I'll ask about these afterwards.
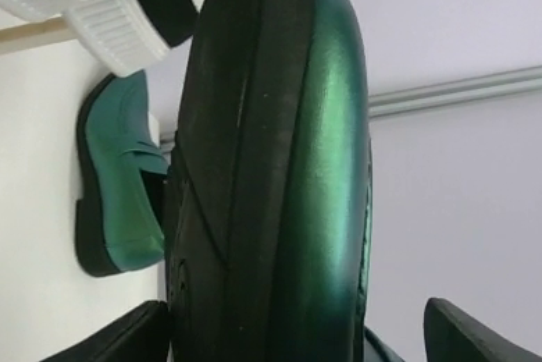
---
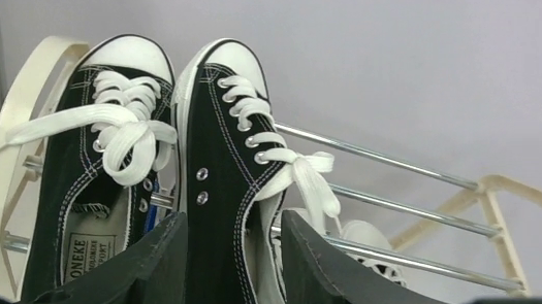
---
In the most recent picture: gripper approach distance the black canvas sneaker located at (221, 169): 8.0 centimeters
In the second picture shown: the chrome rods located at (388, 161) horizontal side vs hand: right
